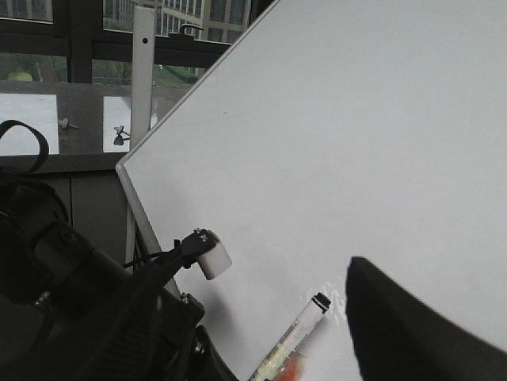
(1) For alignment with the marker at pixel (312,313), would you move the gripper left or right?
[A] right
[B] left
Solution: [A]
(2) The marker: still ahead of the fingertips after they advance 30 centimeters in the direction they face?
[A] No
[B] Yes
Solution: [A]
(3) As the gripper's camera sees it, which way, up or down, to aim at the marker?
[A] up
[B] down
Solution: [B]
